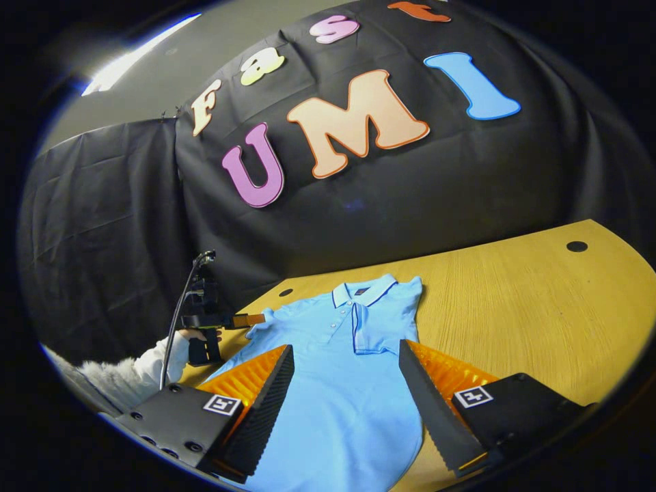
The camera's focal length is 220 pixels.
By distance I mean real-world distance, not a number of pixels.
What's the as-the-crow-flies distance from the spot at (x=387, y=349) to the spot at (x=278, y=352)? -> Roughly 200 millimeters in a straight line.
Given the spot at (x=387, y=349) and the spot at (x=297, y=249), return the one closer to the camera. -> Should be the spot at (x=387, y=349).
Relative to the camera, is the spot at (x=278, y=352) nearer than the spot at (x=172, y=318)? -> Yes.
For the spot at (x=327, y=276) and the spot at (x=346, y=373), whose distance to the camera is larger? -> It would be the spot at (x=327, y=276).
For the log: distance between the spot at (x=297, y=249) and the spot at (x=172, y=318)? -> approx 658 millimeters
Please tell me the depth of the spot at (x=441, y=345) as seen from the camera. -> That's 236 millimeters.
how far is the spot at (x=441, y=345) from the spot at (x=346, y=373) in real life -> They're about 137 millimeters apart.
